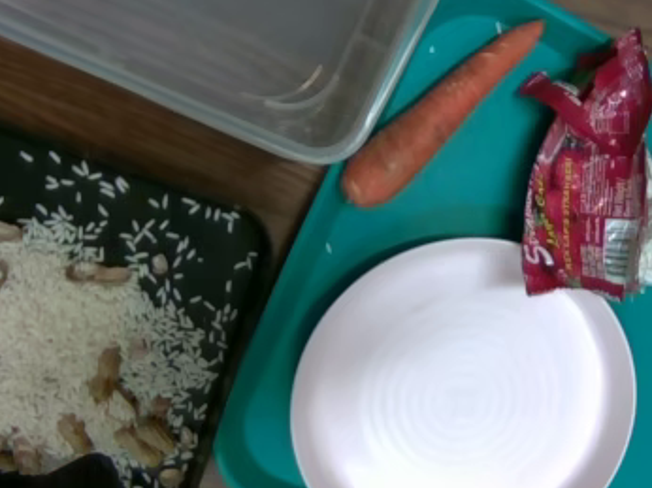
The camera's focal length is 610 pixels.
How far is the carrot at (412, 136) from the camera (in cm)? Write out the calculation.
Physical size ≈ 12.4 cm
Edges: (349, 200), (526, 23)
Size in the image = sqrt((526 - 349)^2 + (200 - 23)^2) = 250 px
Distance = focal length * physical size / size in the image = 610 * 12.4 / 250 = 30.3 cm
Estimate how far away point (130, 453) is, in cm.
32.2
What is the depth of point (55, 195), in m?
0.299
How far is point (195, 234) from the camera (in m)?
0.312
